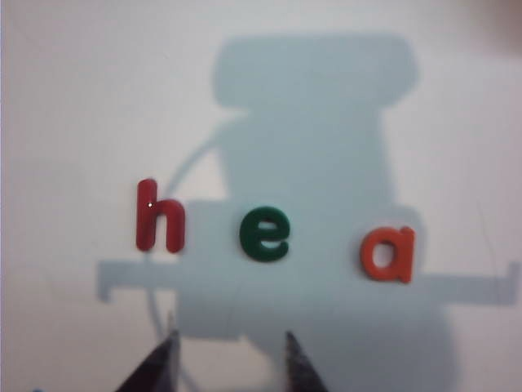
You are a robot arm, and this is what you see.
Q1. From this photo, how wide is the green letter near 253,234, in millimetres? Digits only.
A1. 21

